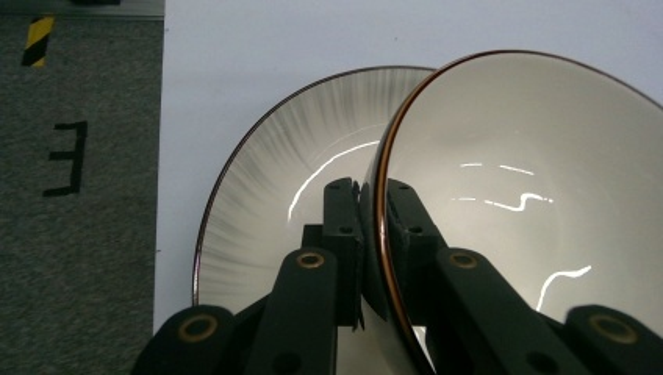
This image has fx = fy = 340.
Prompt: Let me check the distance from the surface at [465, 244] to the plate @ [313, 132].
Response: I get 3.2 inches.

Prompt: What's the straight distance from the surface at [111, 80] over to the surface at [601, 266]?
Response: Around 41.0 inches.

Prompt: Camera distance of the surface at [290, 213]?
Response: It's roughly 5.6 inches from the lens.

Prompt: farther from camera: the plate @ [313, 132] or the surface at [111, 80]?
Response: The surface at [111, 80] is the more distant one.

